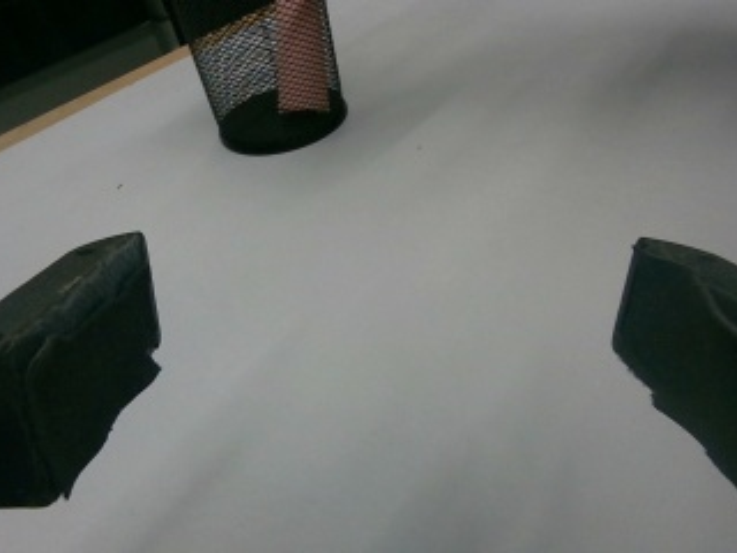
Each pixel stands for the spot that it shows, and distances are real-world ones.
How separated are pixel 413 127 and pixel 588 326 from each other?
166 millimetres

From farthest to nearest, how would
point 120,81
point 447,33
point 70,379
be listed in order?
point 120,81 > point 447,33 > point 70,379

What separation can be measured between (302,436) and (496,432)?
0.192 ft

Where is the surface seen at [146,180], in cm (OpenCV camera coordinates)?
(-13.3, -5.7, 29.2)

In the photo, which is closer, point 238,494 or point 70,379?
point 70,379

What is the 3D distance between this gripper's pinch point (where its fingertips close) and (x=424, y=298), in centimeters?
8.0

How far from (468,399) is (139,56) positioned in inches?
75.00

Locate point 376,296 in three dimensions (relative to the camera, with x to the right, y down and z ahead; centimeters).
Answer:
(0.3, 0.8, 19.6)

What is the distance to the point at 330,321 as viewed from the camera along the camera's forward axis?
0.619 ft

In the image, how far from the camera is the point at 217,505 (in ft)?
0.466

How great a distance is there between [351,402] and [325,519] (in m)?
0.037

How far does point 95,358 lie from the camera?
72mm

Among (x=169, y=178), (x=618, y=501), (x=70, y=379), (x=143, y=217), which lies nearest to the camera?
(x=70, y=379)

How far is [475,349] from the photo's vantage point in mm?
171

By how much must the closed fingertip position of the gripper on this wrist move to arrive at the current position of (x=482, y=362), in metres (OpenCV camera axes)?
(0.032, 0.022, 0.054)

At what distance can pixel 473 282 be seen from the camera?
0.194m

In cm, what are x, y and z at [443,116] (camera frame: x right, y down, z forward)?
(4.4, -9.5, 29.8)

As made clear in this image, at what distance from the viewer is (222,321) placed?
197mm

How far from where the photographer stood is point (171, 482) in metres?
0.149

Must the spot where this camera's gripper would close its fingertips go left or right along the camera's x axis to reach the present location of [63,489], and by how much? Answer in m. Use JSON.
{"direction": "left", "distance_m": 0.047}

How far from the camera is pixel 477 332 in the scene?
0.577 ft

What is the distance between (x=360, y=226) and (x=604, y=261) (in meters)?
0.102

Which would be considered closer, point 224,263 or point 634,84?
point 224,263

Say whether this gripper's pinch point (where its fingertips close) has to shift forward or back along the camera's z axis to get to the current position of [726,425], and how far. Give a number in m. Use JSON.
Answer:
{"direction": "back", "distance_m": 0.043}

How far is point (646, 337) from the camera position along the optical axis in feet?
0.277

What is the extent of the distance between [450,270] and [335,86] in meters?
0.170

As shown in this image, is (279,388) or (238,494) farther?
(279,388)
